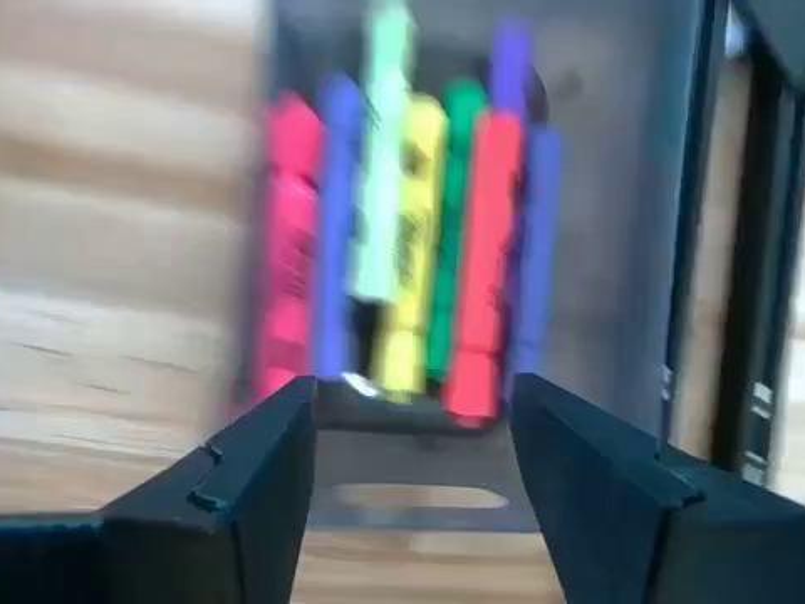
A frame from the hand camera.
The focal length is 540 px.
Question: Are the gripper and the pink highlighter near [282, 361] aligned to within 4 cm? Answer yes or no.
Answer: No

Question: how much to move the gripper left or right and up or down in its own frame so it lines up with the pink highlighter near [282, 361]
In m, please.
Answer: Left by 0.044 m and down by 0.038 m

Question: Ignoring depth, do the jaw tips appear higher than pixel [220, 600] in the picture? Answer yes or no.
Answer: Yes

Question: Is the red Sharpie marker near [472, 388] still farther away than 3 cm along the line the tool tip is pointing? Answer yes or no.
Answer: Yes

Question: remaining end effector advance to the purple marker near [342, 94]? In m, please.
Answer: 0.132 m

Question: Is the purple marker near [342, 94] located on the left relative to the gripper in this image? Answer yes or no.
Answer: Yes

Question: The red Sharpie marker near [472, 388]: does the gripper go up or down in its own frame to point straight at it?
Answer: Down

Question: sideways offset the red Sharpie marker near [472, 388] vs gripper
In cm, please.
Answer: Right by 2.8 cm

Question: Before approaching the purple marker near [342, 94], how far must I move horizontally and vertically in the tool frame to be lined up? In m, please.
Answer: Left by 0.021 m and up by 0.057 m

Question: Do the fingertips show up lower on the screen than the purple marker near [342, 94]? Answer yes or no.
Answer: Yes

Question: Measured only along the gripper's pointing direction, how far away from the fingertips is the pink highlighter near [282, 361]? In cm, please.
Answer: 9.1 cm

